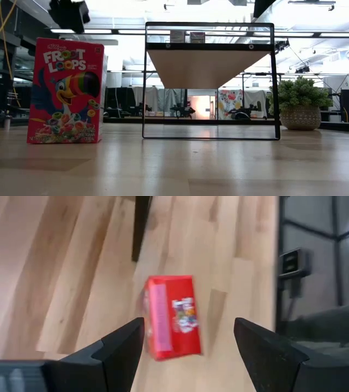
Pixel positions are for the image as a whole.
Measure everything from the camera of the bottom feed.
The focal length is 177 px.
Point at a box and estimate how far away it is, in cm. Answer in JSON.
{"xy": [172, 317], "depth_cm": 15.4}
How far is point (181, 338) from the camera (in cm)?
15.2
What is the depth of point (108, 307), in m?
0.255
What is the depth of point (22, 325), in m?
0.221
